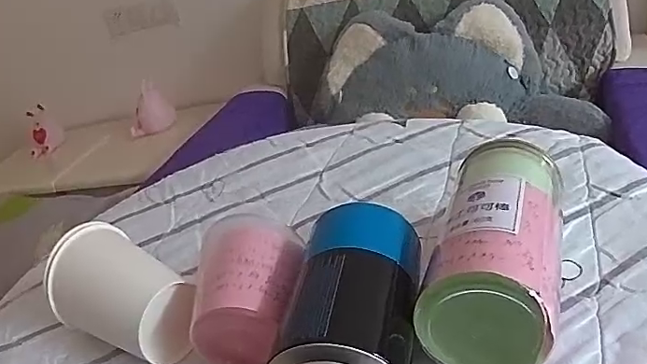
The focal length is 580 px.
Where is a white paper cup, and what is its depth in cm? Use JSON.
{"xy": [112, 291], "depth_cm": 30.9}
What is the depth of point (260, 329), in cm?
28.8
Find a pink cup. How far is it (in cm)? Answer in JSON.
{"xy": [252, 258], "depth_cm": 30.8}
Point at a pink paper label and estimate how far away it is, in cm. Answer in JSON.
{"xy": [501, 228], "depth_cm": 26.7}
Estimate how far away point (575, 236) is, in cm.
35.3
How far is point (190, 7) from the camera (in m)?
1.378
